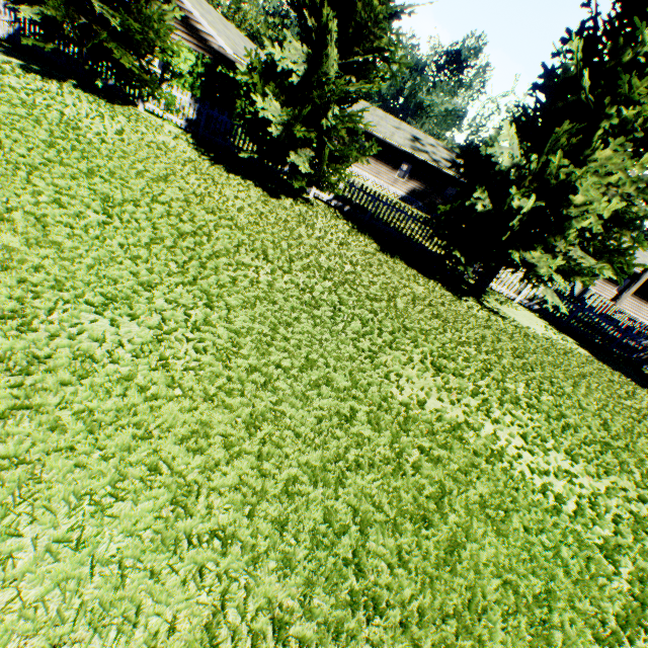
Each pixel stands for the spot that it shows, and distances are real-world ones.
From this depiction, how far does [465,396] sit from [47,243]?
19.1ft

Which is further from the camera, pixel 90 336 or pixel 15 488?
pixel 90 336

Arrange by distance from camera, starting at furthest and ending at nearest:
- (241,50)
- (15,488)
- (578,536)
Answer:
(241,50) → (578,536) → (15,488)

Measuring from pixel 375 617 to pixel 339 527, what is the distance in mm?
538

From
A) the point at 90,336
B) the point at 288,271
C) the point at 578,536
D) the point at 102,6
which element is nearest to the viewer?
the point at 90,336

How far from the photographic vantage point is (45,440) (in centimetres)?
209

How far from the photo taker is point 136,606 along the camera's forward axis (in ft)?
5.49

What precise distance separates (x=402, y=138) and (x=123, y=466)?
35574mm

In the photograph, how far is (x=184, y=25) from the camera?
17.1 m

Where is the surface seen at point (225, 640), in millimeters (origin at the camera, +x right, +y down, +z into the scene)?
(-526, 1685, 1726)

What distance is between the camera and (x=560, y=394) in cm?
694

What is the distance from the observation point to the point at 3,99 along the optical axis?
6766mm

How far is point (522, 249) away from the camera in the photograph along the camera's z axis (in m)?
9.07

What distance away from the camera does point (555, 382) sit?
7.45 m

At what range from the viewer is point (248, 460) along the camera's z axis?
102 inches

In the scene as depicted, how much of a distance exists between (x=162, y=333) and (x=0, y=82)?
30.5 ft

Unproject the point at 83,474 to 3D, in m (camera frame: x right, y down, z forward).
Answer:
(-1.50, 0.94, 2.02)

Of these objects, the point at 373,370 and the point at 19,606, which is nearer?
the point at 19,606

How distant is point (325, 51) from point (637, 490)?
11.4 m

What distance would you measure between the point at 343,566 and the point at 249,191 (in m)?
9.32

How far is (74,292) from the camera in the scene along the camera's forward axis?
10.6ft

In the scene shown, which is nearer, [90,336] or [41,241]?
[90,336]

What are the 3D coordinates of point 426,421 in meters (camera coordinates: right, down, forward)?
(1.29, 1.23, 4.07)
